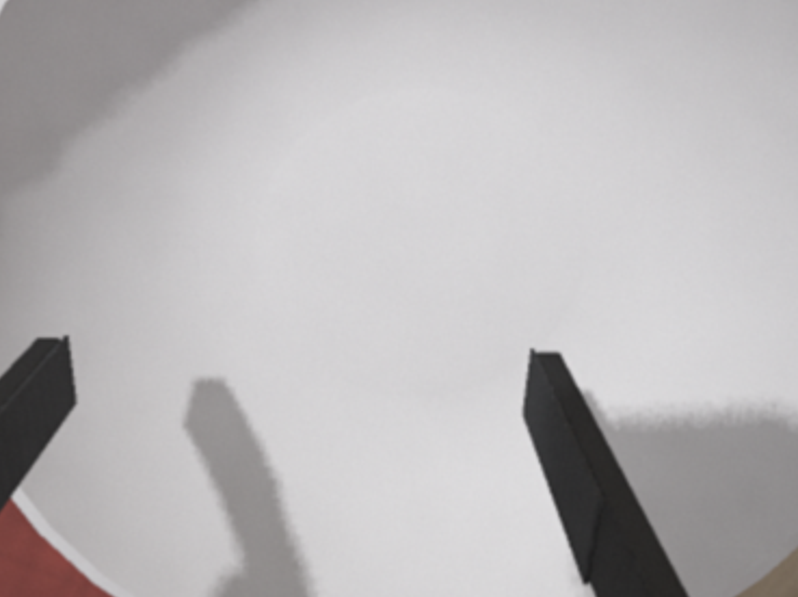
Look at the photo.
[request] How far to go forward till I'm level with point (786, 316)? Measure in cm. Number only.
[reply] 2.3
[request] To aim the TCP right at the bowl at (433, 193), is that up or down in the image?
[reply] up
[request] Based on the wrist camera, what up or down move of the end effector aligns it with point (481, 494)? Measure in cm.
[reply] down by 5.7
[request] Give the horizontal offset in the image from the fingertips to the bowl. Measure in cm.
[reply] right by 2.7
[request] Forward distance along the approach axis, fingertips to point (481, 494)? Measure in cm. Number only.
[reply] 3.4
